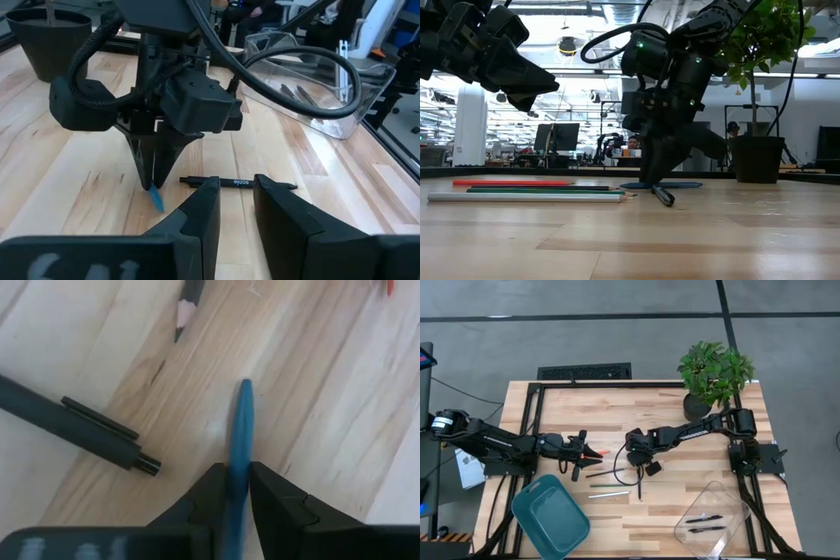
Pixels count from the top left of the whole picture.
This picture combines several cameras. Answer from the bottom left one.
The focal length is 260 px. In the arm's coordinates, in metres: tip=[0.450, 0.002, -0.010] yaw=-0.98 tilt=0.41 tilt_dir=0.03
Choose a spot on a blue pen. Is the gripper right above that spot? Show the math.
Blue pen: at (240, 433)
Going straight down, the gripper lands at: (237, 469)
Gap right in the image ≈ 0.001 m
Gap up in the image ≈ 0.015 m
Image right, in the arm's axes = (cos(yaw), sin(yaw)) = (cos(-0.98), sin(-0.98)) = (0.557, -0.830)
Image up, in the arm's axes = (-sin(yaw), cos(yaw)) = (0.830, 0.557)
Move = gap right · image right + gap up · image up = 0.001 · (0.557, -0.830) + 0.015 · (0.830, 0.557) = (0.013, 0.008) m
Target = tip + move = (0.450, 0.002) + (0.013, 0.008) = (0.463, 0.010) m
Length of the move = √(0.013² + 0.008²) = 0.015 m
Lined up (within 0.02 m)? 0.015 < 0.02, so yes
